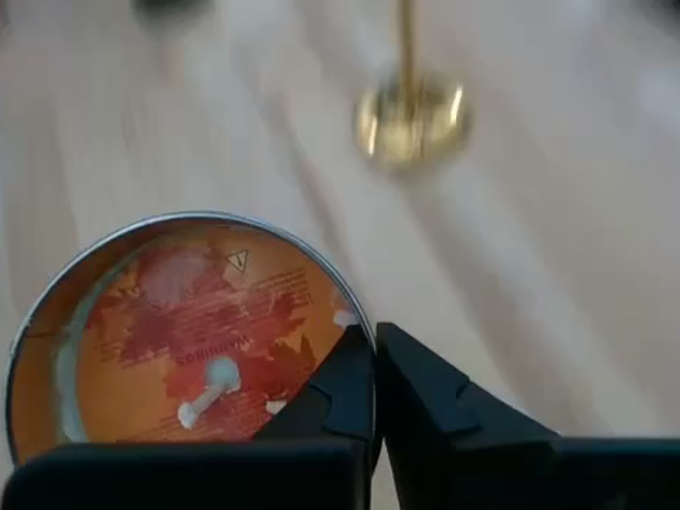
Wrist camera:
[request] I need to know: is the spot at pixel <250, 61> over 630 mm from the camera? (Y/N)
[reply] N.
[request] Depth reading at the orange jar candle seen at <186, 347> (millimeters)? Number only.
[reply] 117
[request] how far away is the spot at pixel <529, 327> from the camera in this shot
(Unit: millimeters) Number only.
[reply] 220
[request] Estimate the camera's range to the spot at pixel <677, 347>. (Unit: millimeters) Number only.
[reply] 206
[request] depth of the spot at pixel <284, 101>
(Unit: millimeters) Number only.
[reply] 302
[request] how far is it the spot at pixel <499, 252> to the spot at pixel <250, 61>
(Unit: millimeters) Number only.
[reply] 216
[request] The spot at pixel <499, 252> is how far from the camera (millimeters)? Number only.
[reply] 237
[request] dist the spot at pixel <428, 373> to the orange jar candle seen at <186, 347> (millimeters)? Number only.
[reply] 67
